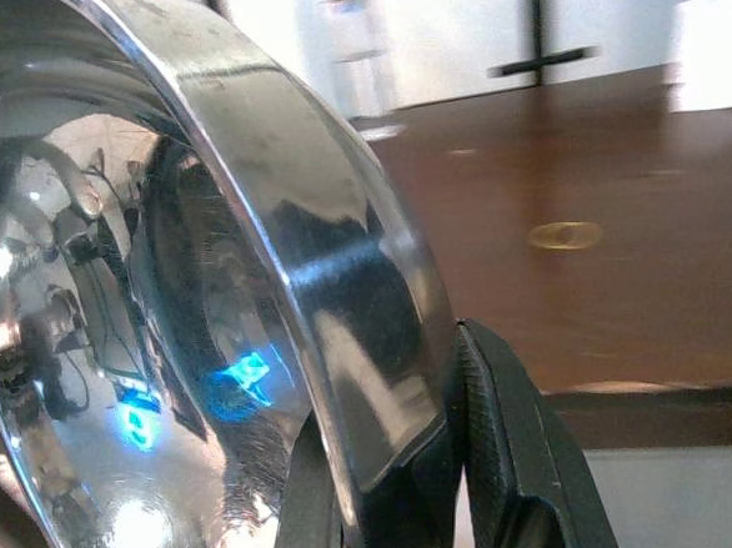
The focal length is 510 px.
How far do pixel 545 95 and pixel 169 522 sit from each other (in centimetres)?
76.5

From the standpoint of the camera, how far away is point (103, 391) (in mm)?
174

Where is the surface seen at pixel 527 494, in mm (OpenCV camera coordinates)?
(20, 28, 64)

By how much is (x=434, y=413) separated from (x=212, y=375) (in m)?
0.11

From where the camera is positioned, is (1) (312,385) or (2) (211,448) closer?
(1) (312,385)

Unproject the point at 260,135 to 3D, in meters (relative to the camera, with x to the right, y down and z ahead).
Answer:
(-0.014, -0.018, 0.065)

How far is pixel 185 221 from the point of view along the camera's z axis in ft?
0.46

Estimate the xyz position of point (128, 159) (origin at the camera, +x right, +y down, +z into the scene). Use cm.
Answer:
(-6.5, -3.1, 13.6)

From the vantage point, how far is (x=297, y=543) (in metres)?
0.06

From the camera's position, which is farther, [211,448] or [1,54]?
[211,448]

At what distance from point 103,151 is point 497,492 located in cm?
13.0

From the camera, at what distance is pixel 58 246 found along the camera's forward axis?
0.16 meters

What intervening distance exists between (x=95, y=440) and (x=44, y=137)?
103 millimetres

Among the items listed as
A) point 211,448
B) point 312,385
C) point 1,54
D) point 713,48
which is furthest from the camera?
point 713,48

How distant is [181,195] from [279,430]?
0.07m

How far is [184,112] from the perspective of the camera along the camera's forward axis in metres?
0.06

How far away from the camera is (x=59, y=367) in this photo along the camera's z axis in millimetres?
174

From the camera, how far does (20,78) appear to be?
0.12 metres

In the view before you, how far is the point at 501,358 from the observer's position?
8.2 cm

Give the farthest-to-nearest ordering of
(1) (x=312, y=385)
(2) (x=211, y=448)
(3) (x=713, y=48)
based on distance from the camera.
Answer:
(3) (x=713, y=48)
(2) (x=211, y=448)
(1) (x=312, y=385)

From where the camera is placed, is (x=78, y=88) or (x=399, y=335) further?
(x=78, y=88)

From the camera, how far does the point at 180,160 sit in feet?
0.43

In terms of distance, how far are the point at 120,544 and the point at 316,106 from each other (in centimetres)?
16.7
